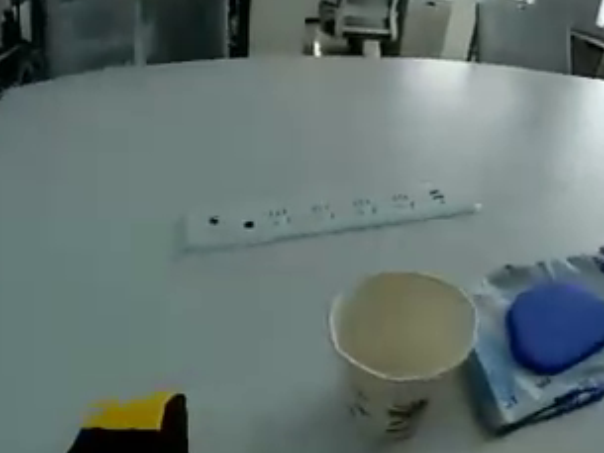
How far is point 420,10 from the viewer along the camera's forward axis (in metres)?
2.873

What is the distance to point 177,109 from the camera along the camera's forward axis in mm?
600

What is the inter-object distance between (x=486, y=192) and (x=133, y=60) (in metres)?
0.802

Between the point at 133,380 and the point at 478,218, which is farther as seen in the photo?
the point at 478,218

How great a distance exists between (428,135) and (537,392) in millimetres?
406

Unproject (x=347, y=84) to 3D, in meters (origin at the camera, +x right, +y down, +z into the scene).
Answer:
(0.074, -0.254, 0.718)

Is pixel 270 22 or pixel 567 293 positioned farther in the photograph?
pixel 270 22

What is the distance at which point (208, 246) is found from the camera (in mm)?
352

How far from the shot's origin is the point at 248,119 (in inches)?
22.42

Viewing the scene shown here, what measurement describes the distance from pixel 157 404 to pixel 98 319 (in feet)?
0.717

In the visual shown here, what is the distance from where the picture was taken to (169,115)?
57.9 cm

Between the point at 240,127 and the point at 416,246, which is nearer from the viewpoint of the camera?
the point at 416,246

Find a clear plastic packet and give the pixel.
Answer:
[573, 333]

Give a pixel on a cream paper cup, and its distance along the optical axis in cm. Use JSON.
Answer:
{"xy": [404, 337], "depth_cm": 22.0}

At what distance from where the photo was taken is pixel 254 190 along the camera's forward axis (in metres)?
0.424

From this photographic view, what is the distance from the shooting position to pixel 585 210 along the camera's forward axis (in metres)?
0.412

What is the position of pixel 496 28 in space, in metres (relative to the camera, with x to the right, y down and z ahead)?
(0.610, -0.667, 1.167)

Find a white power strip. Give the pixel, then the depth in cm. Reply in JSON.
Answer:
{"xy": [331, 218], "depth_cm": 38.7}

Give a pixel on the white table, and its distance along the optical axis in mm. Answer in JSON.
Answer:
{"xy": [68, 275], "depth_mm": 317}

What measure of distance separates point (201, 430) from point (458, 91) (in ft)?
2.410

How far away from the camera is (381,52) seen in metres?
3.208
